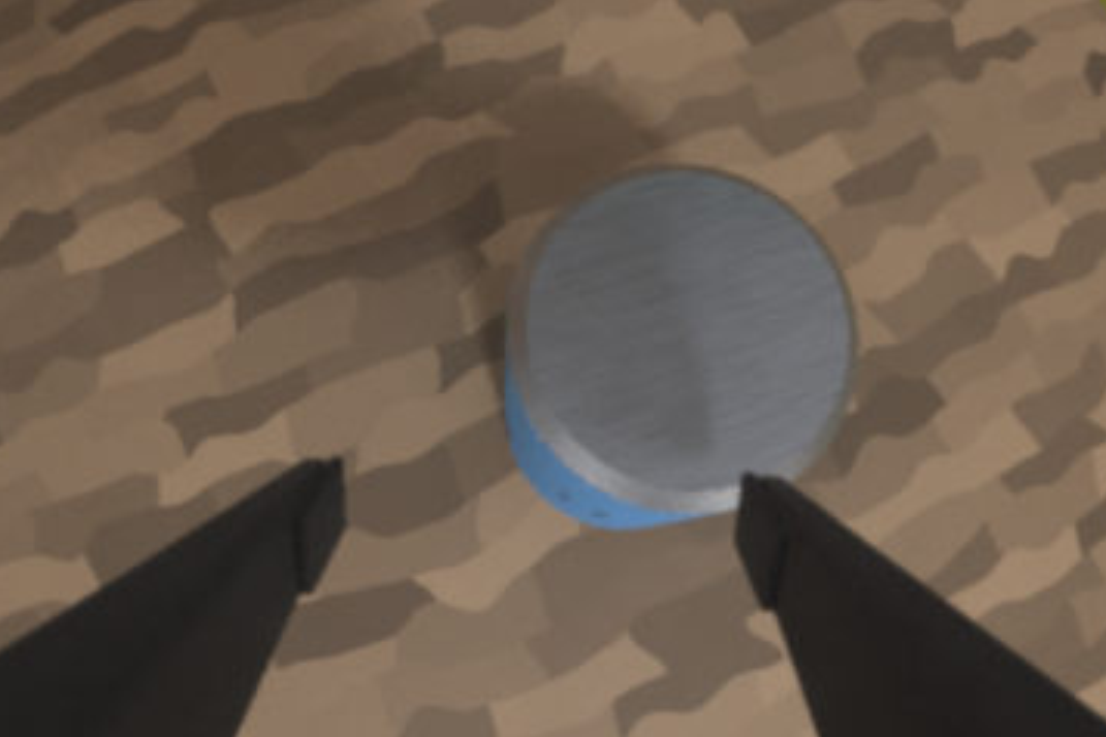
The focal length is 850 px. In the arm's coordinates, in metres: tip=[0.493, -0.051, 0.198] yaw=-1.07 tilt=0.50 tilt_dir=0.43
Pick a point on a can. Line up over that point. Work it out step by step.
Can: at (673, 345)
Where the gripper would land: (523, 526)
Error right in the image ~ 0.026 m
Error up in the image ~ 0.033 m
Image right, in the arm's axes = (cos(yaw), sin(yaw)) = (cos(-1.07), sin(-1.07)) = (0.480, -0.877)
Image up, in the arm's axes = (-sin(yaw), cos(yaw)) = (0.877, 0.480)
Move = error right * image right + error up * image up = 0.026 * (0.480, -0.877) + 0.033 * (0.877, 0.480) = (0.041, -0.007) m
New position = tip + move = (0.493, -0.051) + (0.041, -0.007) = (0.534, -0.058) m
Distance to move = sqrt(0.041**2 + (-0.007)**2) = 0.042 m
Lined up before moving (within 0.02 m)? 0.042 >= 0.02, so no
